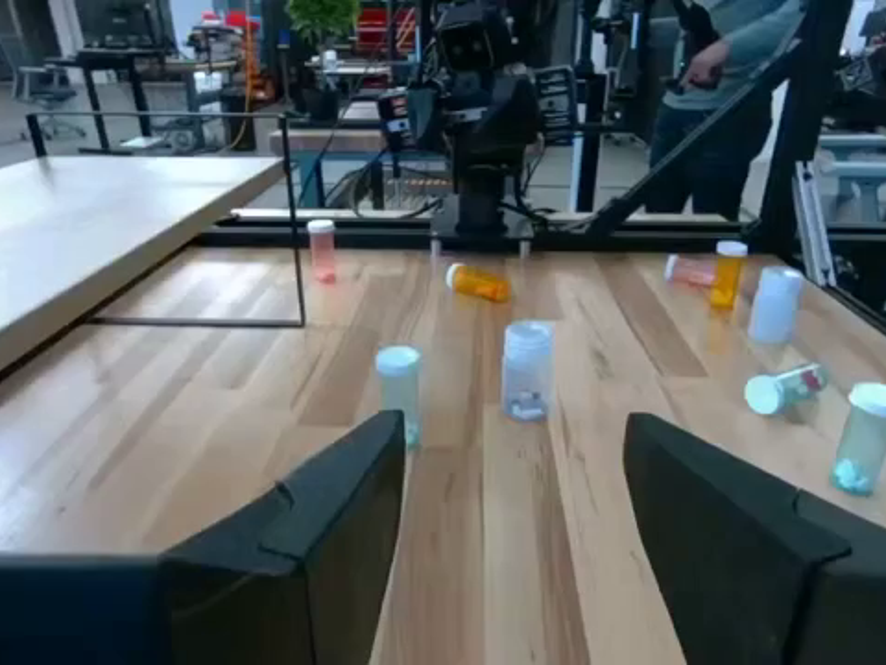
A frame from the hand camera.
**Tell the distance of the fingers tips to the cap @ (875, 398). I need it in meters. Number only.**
0.306

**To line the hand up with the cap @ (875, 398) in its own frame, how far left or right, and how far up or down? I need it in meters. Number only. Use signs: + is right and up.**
[0.213, -0.088]

